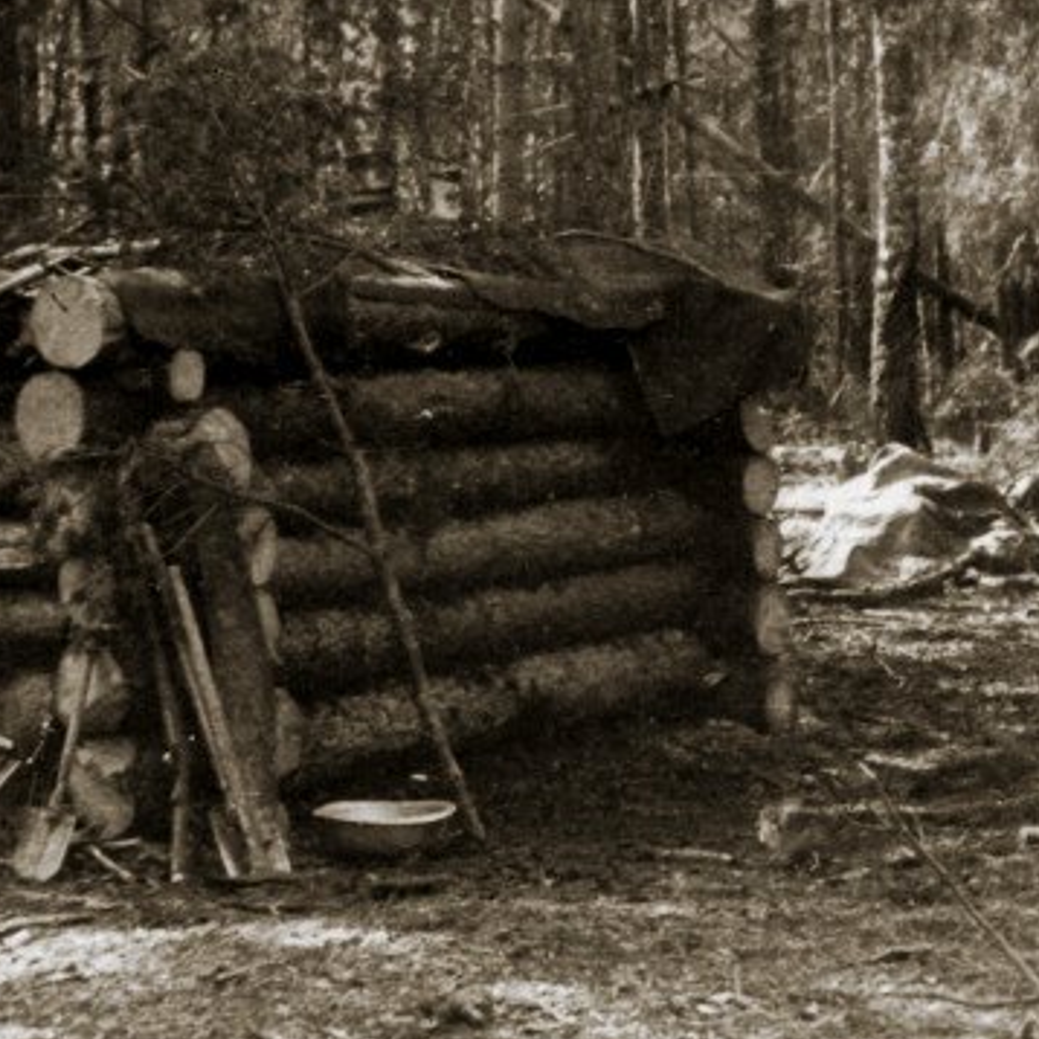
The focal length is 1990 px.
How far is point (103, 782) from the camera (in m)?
6.734
